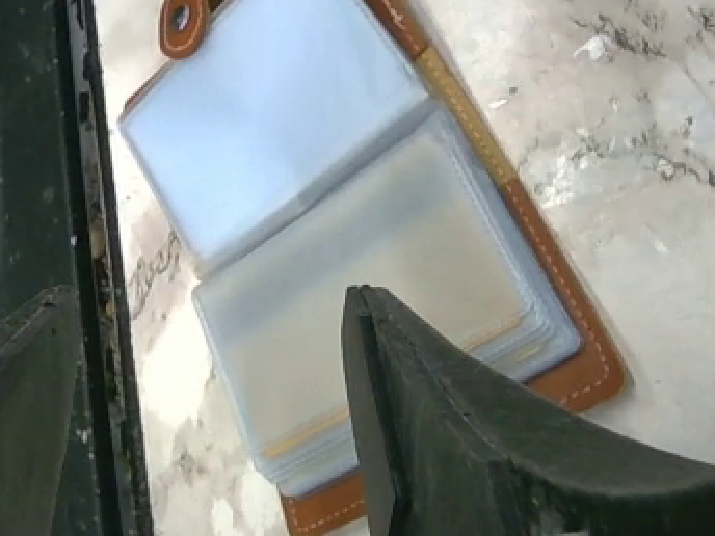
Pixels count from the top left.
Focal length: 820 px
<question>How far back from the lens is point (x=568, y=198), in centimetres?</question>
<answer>20.8 centimetres</answer>
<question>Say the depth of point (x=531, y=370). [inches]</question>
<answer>7.9 inches</answer>
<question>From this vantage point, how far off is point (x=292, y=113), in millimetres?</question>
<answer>233 millimetres</answer>
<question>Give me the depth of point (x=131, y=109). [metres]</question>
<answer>0.263 metres</answer>
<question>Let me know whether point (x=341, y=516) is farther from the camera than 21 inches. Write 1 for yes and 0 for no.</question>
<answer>0</answer>
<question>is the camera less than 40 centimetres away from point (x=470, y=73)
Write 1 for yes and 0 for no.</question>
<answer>1</answer>
